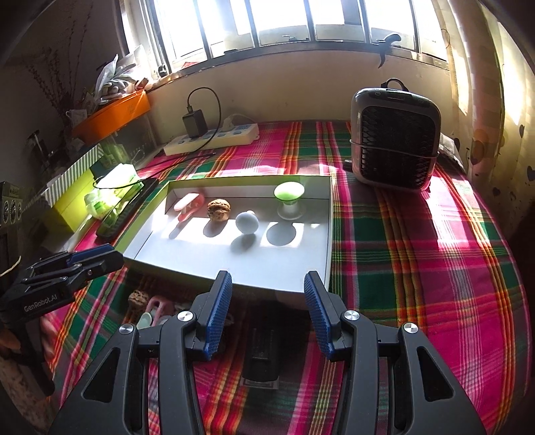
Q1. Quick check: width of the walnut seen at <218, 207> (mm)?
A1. around 28 millimetres

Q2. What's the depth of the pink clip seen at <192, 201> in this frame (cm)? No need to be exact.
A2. around 27 centimetres

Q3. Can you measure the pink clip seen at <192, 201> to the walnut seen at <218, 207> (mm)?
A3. around 51 millimetres

